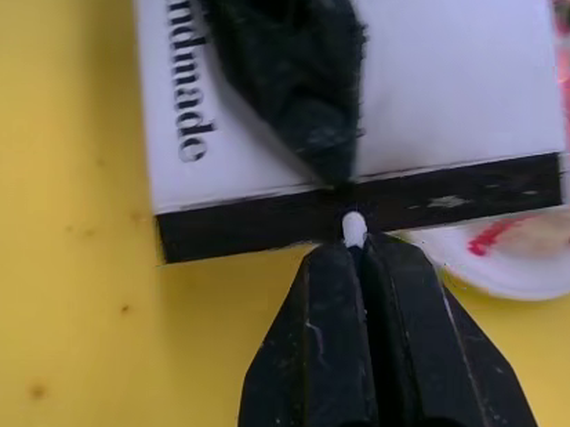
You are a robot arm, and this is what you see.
depth of point (460,259) (m): 0.184
depth diff point (71,147) - point (257,158) (m): 0.063
depth separation point (349,188) to point (32,47) (m): 0.077
depth reading for point (382,43) (m): 0.101
depth to point (475,20) (m): 0.100
est. distance point (382,43) to point (257,158) (m): 0.033
